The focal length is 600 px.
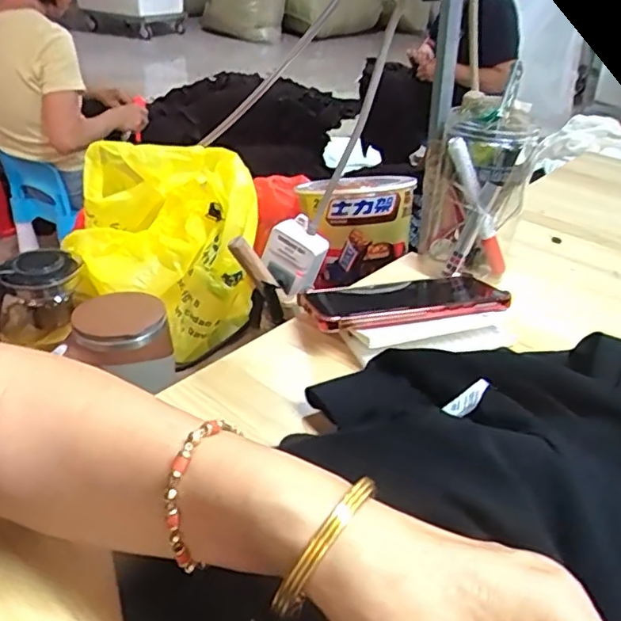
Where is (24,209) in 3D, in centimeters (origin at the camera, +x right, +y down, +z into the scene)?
(-86.1, -30.4, 181.1)

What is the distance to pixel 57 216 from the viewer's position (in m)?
1.739

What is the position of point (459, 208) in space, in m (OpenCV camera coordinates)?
(0.139, -0.095, 0.559)

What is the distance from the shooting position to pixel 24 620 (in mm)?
287

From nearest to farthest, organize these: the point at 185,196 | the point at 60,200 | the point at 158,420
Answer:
the point at 158,420 → the point at 185,196 → the point at 60,200

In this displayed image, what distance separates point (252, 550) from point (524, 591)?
99 millimetres

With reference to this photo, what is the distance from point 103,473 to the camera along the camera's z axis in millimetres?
260

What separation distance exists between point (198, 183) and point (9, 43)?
107.5cm

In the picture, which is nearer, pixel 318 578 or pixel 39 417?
pixel 318 578

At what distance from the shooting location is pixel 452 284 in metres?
0.567

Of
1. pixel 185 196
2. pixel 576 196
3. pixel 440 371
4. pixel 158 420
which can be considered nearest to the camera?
pixel 158 420

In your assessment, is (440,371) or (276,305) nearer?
(440,371)

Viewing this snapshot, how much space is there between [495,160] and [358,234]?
209mm

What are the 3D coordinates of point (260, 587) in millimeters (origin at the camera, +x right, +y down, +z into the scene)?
(-22, 118, 257)

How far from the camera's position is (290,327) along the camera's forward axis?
0.508 metres

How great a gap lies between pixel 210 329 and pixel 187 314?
0.104 ft

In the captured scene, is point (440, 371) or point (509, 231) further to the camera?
point (509, 231)

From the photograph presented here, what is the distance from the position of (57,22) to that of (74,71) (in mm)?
143

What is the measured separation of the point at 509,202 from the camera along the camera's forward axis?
544 mm

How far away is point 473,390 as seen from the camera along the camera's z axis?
1.087 feet

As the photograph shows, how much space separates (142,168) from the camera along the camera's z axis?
69.8 cm

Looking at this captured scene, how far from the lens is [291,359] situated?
47.0cm

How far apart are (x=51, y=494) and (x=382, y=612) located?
0.156 meters
